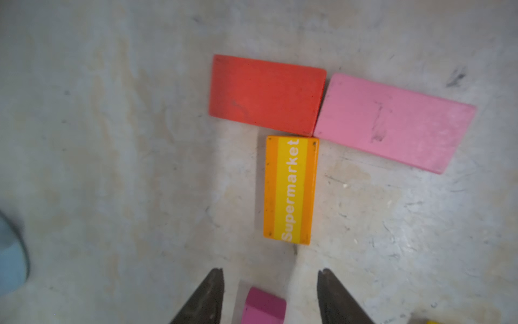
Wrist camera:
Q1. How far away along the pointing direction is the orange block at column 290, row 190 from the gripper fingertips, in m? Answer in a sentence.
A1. The forward distance from the fingertips along the approach axis to the orange block at column 290, row 190 is 0.017 m.

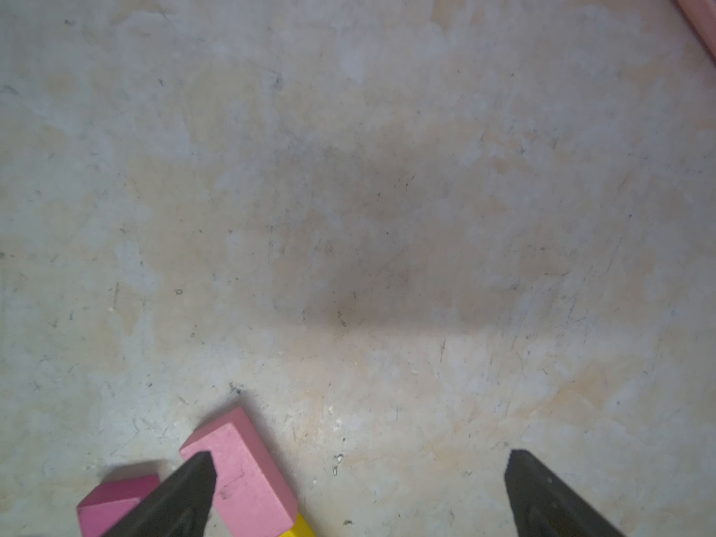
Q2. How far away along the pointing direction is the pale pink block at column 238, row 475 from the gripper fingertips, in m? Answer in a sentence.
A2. The forward distance from the fingertips along the approach axis to the pale pink block at column 238, row 475 is 0.025 m.

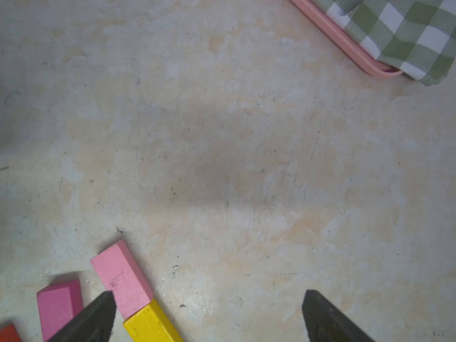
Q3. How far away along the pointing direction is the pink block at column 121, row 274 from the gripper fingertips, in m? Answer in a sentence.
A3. The forward distance from the fingertips along the approach axis to the pink block at column 121, row 274 is 0.057 m.

